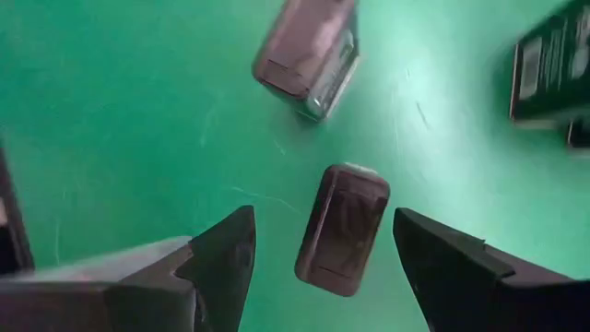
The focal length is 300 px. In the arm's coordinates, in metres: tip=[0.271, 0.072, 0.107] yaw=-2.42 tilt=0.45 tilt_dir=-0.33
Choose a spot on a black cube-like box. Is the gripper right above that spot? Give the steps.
Black cube-like box: at (343, 226)
Going straight down, the gripper lands at: (336, 211)
Gap right in the image ≈ 0.004 m
Gap up in the image ≈ -0.006 m
Image right, in the arm's axes = (cos(yaw), sin(yaw)) = (cos(-2.42), sin(-2.42)) = (-0.751, -0.661)
Image up, in the arm's axes = (-sin(yaw), cos(yaw)) = (0.661, -0.751)
Move = gap right × image right + gap up × image up = 0.004 × (-0.751, -0.661) + (-0.006) × (0.661, -0.751) = (-0.007, 0.002) m
Goal = tip + move = (0.271, 0.072) + (-0.007, 0.002) = (0.264, 0.074) m
Length of the move = √((-0.007)² + 0.002²) = 0.007 m
Lined up (within 0.02 m)? 0.007 < 0.02, so yes
